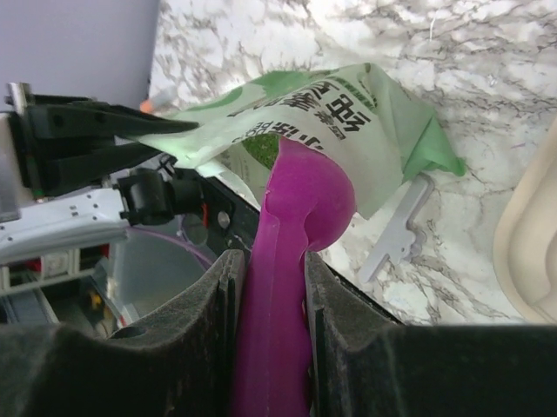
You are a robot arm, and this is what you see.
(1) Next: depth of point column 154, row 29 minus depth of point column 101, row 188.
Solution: 201 mm
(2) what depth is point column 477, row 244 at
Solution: 370 mm
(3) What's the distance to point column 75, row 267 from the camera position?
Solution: 2530 mm
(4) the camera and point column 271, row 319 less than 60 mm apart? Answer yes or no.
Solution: no
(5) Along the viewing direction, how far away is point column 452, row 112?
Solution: 369 mm
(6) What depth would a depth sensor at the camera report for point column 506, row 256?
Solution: 276 mm
